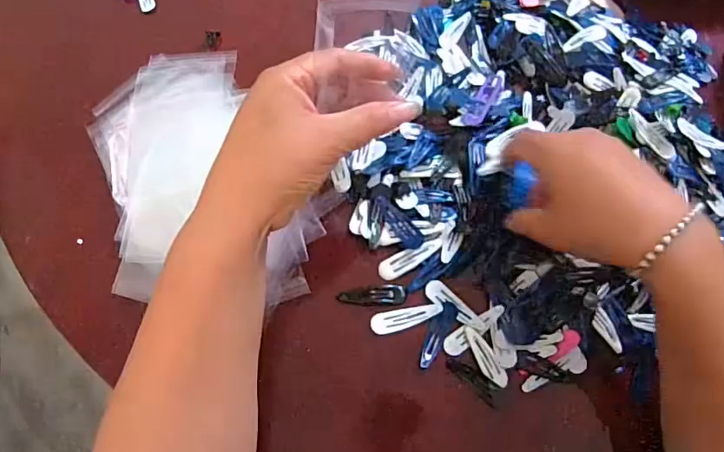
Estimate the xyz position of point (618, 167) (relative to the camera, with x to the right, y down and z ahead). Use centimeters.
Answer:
(14.5, -3.5, 27.7)

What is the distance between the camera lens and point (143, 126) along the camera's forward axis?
398 millimetres

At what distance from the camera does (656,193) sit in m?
0.270

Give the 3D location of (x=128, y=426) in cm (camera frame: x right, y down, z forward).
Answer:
(-12.9, 10.7, 25.7)

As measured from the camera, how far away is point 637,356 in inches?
13.18

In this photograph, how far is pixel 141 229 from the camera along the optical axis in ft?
1.191

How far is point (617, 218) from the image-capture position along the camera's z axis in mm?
271

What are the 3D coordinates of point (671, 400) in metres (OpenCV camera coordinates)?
(0.186, 0.103, 0.270)

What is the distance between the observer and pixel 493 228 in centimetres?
36.6

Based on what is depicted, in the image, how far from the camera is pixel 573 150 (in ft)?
0.948

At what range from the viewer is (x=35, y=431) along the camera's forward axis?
1.048 metres

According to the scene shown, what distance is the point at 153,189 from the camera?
376 mm
